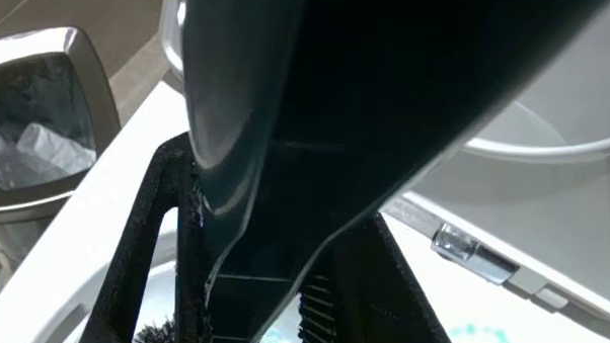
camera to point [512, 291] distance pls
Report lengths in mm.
509 millimeters
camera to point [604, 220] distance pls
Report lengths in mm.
419 millimeters
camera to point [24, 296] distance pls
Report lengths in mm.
458 millimeters
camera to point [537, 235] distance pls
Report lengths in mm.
455 millimeters
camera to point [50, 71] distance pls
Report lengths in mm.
729 millimeters
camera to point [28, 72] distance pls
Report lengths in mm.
734 millimeters
